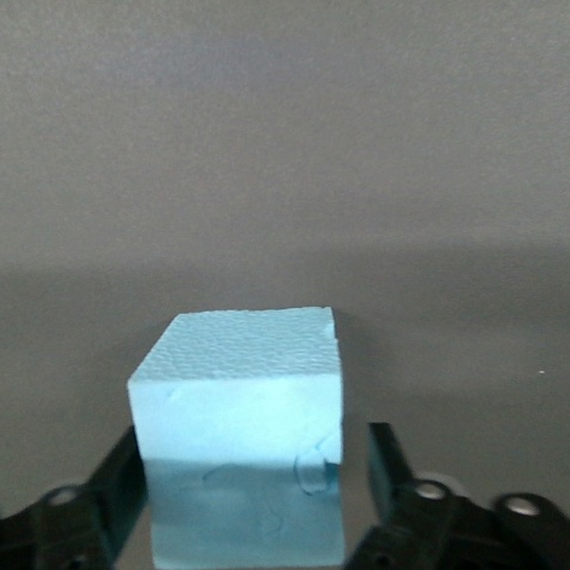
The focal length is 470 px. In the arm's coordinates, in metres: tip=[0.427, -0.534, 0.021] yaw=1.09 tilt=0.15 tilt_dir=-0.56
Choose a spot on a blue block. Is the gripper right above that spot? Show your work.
Blue block: at (234, 394)
Spot straight below the gripper: (261, 462)
Gap right in the image ≈ -0.003 m
Gap up in the image ≈ 0.040 m
Image right, in the arm's axes = (cos(yaw), sin(yaw)) = (cos(1.09), sin(1.09)) = (0.462, 0.887)
Image up, in the arm's axes = (-sin(yaw), cos(yaw)) = (-0.887, 0.462)
Move = gap right * image right + gap up * image up = -0.003 * (0.462, 0.887) + 0.040 * (-0.887, 0.462) = (-0.037, 0.016) m
Target = tip + move = (0.427, -0.534) + (-0.037, 0.016) = (0.390, -0.518) m
Length of the move = sqrt((-0.037)^2 + 0.016^2) = 0.040 m
Lined up (within 0.02 m)? 0.040 >= 0.02, so no
